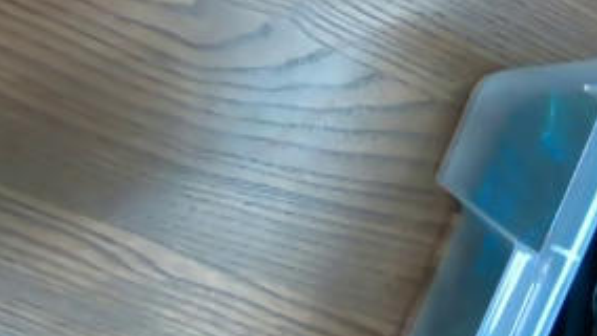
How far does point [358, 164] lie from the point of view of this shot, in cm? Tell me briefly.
I'd say 35.2 centimeters.
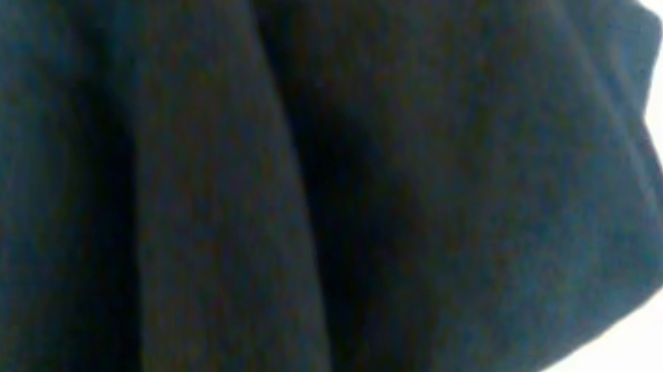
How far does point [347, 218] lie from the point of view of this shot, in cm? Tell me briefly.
I'd say 9.4 centimeters.
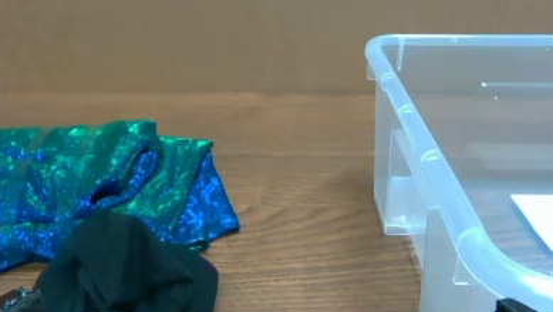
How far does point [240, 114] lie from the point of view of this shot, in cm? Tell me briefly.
I'd say 56.0 centimeters.
